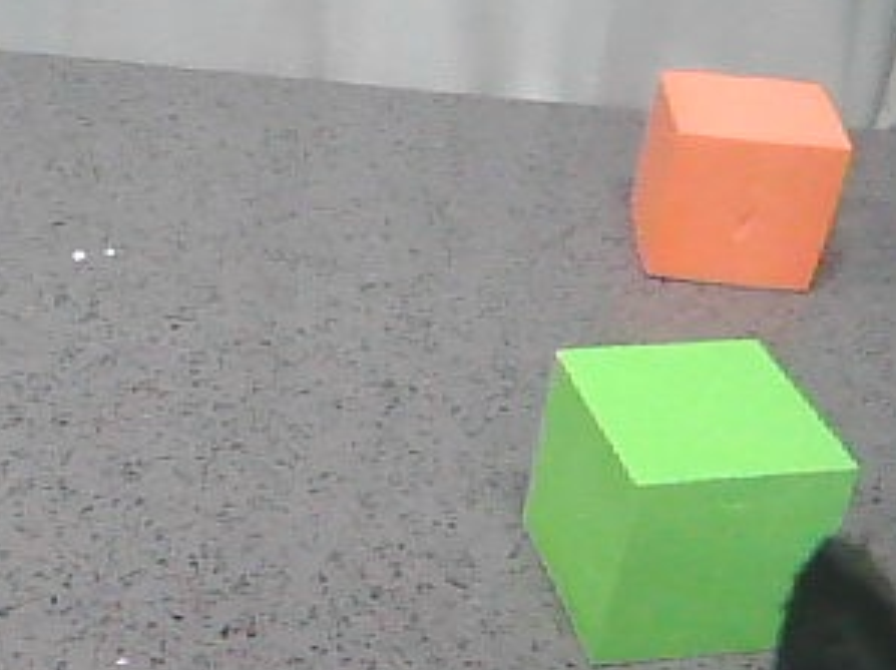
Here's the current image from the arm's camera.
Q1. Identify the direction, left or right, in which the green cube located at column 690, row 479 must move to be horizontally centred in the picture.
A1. Left.

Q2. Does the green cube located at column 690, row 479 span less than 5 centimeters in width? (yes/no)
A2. No.

